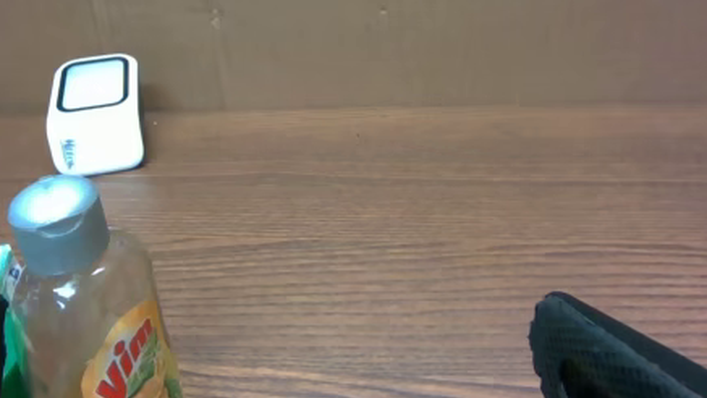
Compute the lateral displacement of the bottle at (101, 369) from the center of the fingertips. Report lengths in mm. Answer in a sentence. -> The lateral move that lines the hand up with the bottle at (101, 369) is 68 millimetres to the left.
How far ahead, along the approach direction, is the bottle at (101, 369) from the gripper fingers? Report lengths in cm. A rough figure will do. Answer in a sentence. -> Ignoring sideways offset, the bottle at (101, 369) is ahead of the fingertips along the gripper's pointing direction by 7 centimetres.
